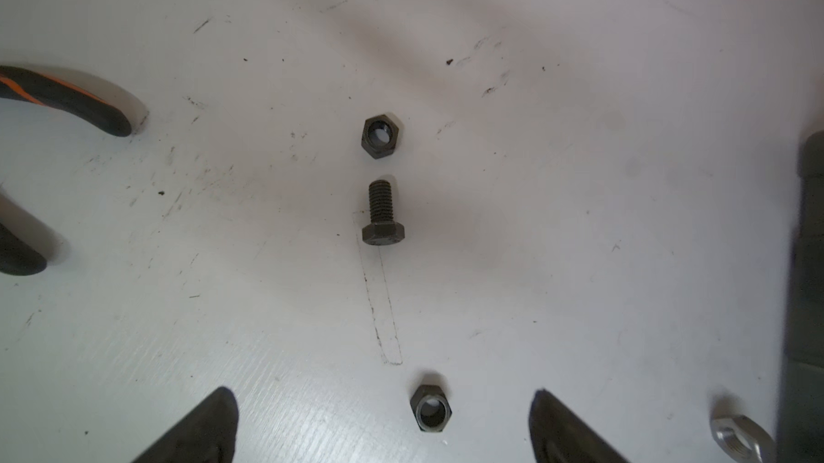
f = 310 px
Input: To stop the black nut located at (430,408) from being pushed sideways into the silver nut located at (742,440), which side of the black nut located at (430,408) should a stopper go on, right or left, as the camera sees it?
Output: Right
Input: If a line-scan sensor read this frame column by column starting from the right edge, which would it capture first, the black nut located at (430,408) or the silver nut located at (742,440)?
Output: The silver nut
